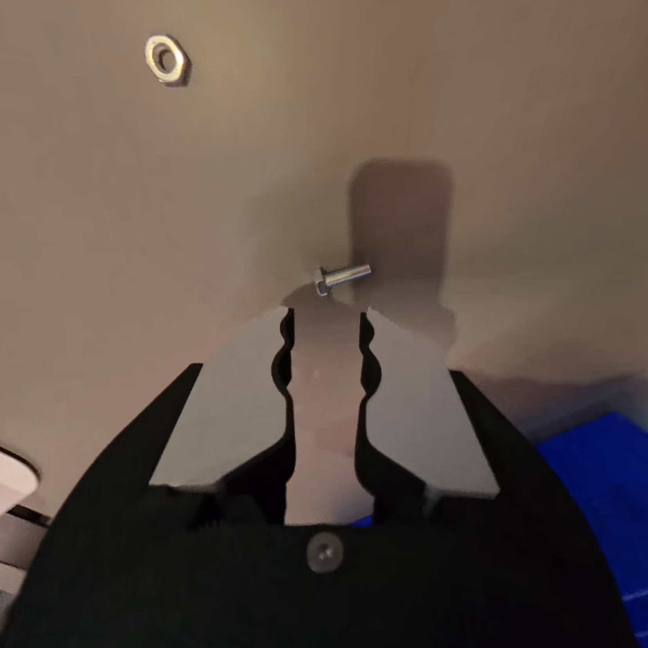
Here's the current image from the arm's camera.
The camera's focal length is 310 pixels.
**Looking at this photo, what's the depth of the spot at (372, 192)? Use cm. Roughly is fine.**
15 cm

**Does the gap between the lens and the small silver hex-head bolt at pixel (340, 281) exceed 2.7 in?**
yes

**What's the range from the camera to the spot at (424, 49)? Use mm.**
128 mm

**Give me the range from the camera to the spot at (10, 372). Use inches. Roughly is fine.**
8 in

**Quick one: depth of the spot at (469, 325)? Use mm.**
191 mm

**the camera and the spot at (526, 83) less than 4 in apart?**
no

